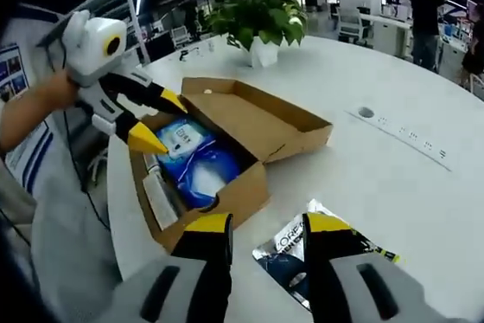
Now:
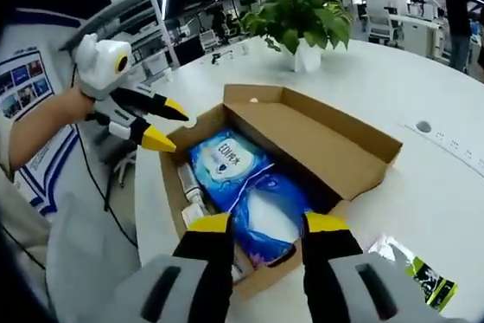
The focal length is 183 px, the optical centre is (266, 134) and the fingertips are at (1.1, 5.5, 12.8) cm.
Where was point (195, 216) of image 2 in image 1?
[152, 182]
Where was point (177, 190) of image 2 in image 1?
[141, 167]
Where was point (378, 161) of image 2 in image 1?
[298, 134]
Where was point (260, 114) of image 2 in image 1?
[210, 103]
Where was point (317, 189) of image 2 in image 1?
[246, 158]
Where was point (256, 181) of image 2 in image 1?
[202, 155]
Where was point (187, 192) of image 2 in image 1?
[149, 169]
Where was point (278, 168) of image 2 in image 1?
[219, 144]
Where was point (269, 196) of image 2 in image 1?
[210, 165]
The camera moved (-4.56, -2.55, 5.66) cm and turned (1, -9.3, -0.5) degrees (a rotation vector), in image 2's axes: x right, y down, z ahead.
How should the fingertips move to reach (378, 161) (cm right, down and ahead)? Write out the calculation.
In image 1: (298, 134)
Lens distortion: too large to triangulate
Depth ~ 23.5 cm
Right of the camera ~ 16.6 cm
Down from the camera ~ 4.0 cm
Offset = (right, down, depth) - fingertips = (16.6, 4.0, 23.5) - (1.1, 5.5, 12.8) = (15.5, -1.5, 10.7) cm
Would the fingertips close on that exact spot? no
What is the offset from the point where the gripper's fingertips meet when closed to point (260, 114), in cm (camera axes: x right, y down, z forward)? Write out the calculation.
In image 1: (210, 103)
Lens distortion: too large to triangulate
Depth ~ 32.7 cm
Right of the camera = (x - centre x) * depth / focal length = (260 - 266) * 32.7 / 183 = -1.1 cm
Down from the camera = (y - centre y) * depth / focal length = (114 - 134) * 32.7 / 183 = -3.6 cm
Offset = (right, down, depth) - fingertips = (-1.1, -3.6, 32.7) - (1.1, 5.5, 12.8) = (-2.2, -9.1, 19.9) cm
Would the fingertips close on that exact spot? no
